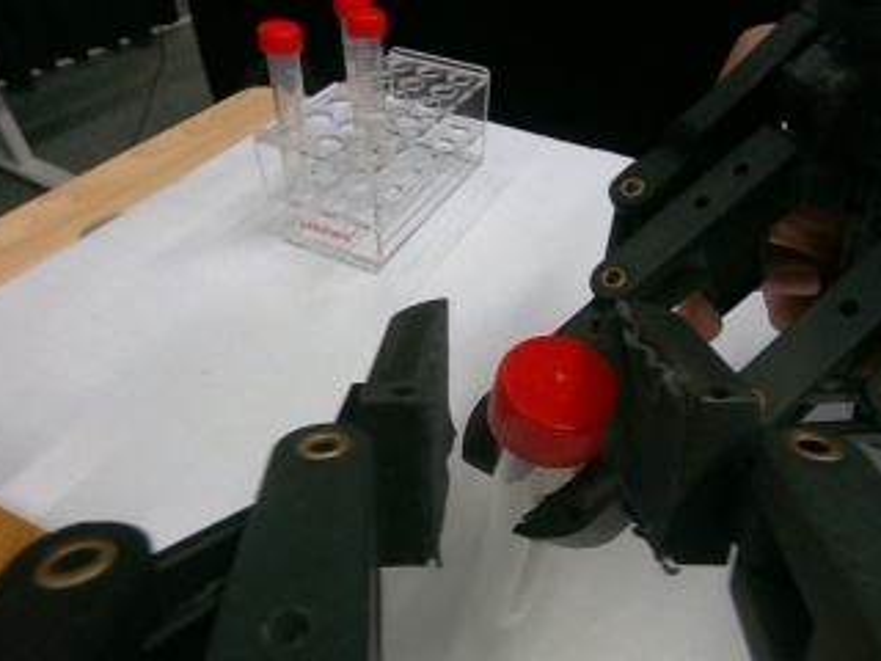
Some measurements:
1. What does the red cap near column 554, row 392 measure across? Answer in a sentence.
The span of the red cap near column 554, row 392 from edge to edge is 2.0cm.
